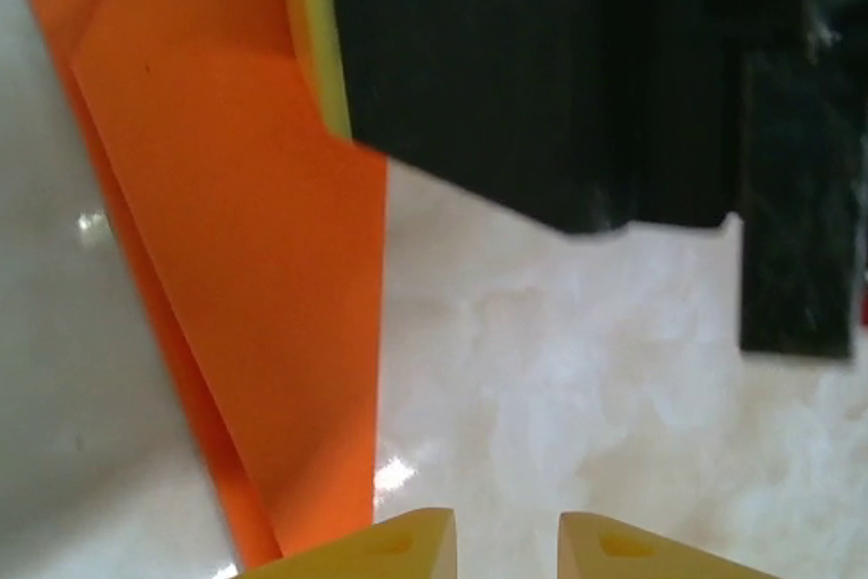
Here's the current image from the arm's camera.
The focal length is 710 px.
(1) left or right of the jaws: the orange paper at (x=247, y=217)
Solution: The orange paper at (x=247, y=217)? left.
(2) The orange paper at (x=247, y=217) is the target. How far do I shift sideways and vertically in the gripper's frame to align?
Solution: Move 0.043 m to the left and 0.031 m up.
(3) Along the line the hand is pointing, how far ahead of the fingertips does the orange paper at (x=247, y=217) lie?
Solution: Roughly 0.040 m ahead of the tips.
